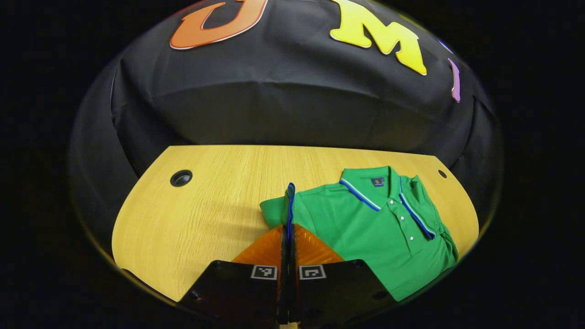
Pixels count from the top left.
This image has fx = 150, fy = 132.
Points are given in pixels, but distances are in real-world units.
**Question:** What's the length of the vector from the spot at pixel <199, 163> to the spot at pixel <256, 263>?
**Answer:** approximately 0.273 meters

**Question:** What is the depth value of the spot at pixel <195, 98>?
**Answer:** approximately 0.253 meters

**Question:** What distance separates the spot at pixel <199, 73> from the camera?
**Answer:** approximately 0.215 meters

